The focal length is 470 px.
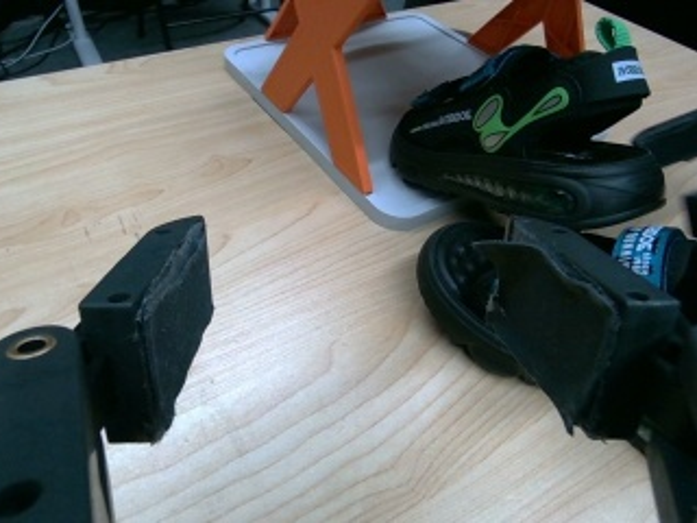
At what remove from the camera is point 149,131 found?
34.6 cm

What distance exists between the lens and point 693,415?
67 mm

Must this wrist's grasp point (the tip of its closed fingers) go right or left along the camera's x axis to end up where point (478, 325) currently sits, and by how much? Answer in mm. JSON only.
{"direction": "right", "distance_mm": 62}

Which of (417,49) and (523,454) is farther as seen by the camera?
(417,49)

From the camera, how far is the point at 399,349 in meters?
0.25

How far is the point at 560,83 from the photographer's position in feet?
0.74

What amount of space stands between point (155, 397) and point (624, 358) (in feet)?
0.25

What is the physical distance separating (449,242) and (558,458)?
11.3cm

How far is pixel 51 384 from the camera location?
6.0 cm

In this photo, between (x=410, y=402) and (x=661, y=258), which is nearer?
(x=661, y=258)

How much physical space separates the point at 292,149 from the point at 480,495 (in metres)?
0.26

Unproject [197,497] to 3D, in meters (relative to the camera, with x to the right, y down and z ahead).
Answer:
(-0.062, 0.097, 0.189)

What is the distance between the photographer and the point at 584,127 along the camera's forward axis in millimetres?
240

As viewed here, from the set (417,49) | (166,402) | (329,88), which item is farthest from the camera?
(417,49)

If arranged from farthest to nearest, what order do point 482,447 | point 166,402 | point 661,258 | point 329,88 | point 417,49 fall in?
point 417,49 → point 329,88 → point 482,447 → point 661,258 → point 166,402

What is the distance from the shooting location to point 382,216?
0.30 meters

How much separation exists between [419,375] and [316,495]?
7.7 cm

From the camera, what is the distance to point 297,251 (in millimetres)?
285

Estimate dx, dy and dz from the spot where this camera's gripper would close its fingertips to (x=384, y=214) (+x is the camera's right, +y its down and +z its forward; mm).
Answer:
(23, -25, 196)

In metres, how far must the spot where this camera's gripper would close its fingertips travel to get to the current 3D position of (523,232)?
0.04

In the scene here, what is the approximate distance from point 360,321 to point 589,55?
16.8cm

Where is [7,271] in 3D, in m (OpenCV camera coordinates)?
(-0.188, 0.005, 0.250)

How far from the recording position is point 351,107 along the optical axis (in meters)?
0.29

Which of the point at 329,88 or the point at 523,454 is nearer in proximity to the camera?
the point at 523,454

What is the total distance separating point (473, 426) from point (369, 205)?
148 mm

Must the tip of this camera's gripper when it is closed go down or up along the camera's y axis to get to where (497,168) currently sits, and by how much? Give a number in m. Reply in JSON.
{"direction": "up", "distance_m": 0.045}

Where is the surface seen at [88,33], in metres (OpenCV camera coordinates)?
(-0.981, -0.858, 1.720)
